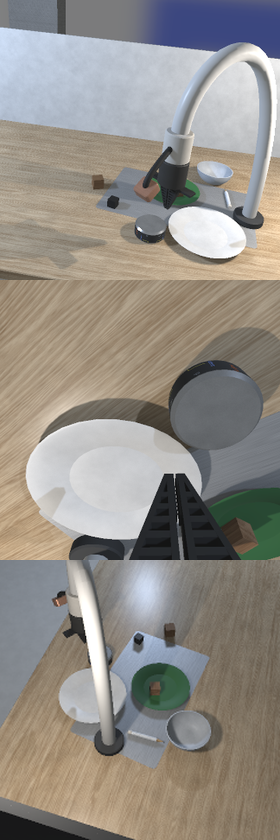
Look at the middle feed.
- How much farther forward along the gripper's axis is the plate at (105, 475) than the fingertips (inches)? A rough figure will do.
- Close to 4 in.
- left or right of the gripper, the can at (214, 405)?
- I'm going with right.
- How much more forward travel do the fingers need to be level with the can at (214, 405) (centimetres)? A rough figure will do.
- 8 cm forward.
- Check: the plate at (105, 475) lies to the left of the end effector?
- Yes
